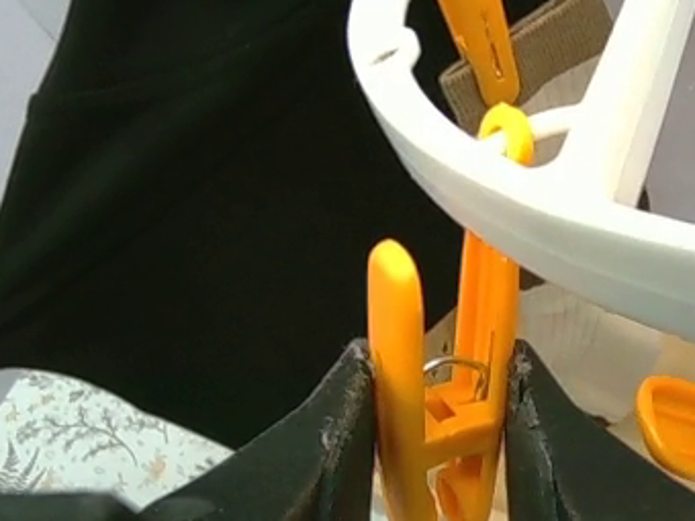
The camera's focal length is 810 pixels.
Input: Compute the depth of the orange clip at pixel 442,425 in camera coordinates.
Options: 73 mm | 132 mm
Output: 132 mm
